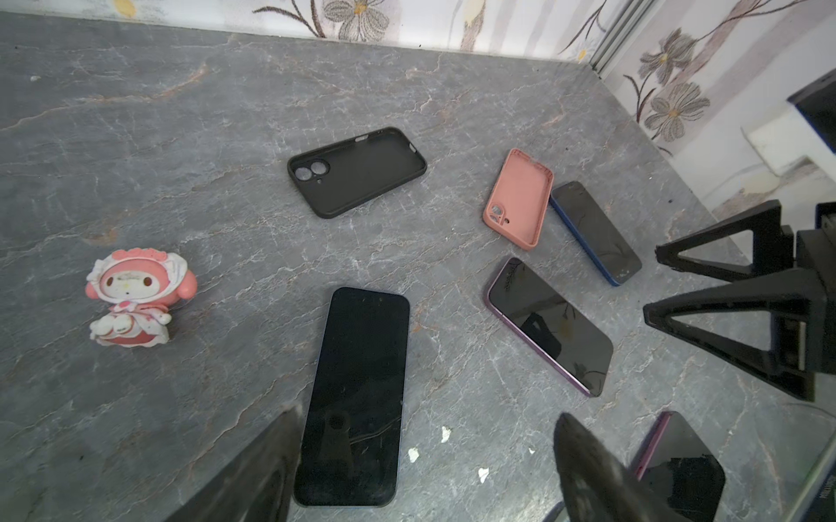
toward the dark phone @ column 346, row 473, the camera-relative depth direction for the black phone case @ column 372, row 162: closer
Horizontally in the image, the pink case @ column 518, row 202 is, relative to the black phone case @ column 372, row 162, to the right.
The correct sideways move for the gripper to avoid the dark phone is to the right.
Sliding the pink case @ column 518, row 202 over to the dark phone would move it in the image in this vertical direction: down.
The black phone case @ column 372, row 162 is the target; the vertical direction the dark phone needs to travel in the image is up.
